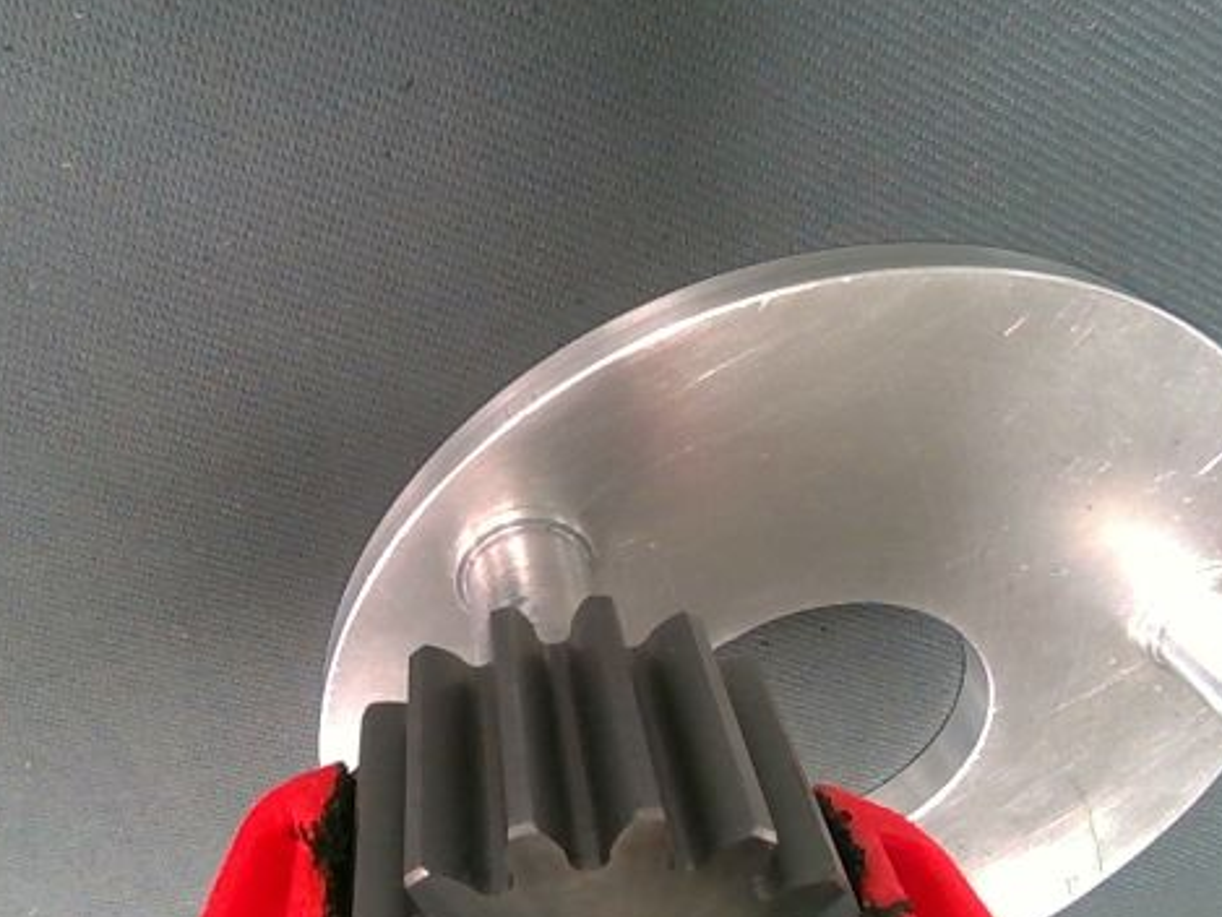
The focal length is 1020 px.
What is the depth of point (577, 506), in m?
0.115
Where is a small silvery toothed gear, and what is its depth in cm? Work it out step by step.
Position in the image: (603, 907)
Opposite edges: (358, 857), (835, 857)
Apparent size = 835 - 358 = 477 px
True size ≈ 3.6 cm
Distance = focal length × true size / apparent size = 1020 × 3.6 / 477 = 7.7 cm
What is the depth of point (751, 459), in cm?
11.3
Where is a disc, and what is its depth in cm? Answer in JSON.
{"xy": [973, 438], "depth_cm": 11.4}
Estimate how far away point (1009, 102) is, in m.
0.101
